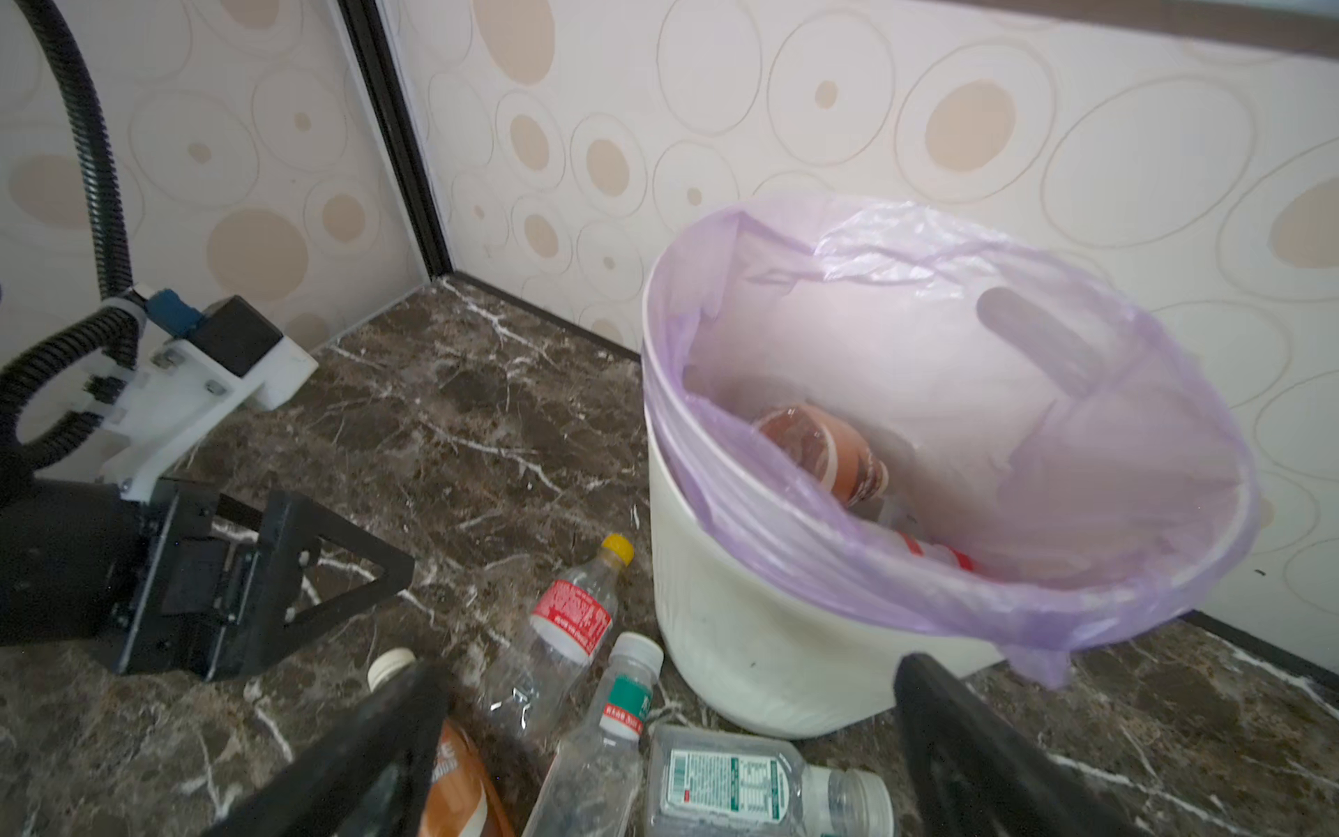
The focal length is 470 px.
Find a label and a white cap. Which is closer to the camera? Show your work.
Label: at (736, 786), depth ≈ 29.7 cm
White cap: at (634, 646), depth ≈ 35.6 cm
Comparison: 29.7 < 35.6
Closer: label
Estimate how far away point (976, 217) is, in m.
0.389
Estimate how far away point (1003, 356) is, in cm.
30.8
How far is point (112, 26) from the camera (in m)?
0.409
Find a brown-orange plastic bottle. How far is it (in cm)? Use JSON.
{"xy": [462, 809], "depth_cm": 28.1}
